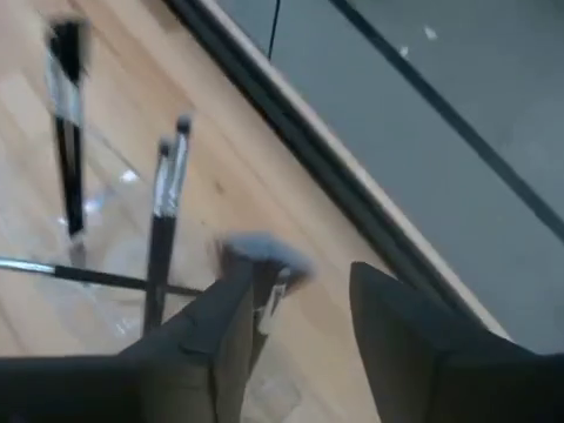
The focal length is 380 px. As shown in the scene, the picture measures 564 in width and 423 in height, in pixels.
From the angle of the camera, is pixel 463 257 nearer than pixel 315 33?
Yes

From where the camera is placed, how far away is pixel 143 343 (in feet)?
0.201

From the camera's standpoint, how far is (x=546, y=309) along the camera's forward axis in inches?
54.39

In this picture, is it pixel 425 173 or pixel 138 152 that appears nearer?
pixel 138 152

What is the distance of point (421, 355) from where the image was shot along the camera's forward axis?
68mm

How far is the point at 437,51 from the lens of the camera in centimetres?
161.2

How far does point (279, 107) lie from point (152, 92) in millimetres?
102

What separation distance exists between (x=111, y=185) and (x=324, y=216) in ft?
0.524

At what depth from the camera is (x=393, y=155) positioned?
57.61 inches

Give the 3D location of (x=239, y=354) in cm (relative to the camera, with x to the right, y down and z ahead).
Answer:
(-0.9, 3.0, 7.9)

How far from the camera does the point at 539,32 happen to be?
176.7 cm

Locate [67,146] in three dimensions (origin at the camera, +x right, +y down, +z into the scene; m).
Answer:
(-0.112, -0.034, 0.195)

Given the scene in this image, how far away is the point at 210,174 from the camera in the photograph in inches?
11.38

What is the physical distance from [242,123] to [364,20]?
5.002 feet

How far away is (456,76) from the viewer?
158.5cm

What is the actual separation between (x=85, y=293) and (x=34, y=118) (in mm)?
138

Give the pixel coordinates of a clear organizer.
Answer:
(113,223)

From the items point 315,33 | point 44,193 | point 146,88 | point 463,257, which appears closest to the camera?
point 44,193
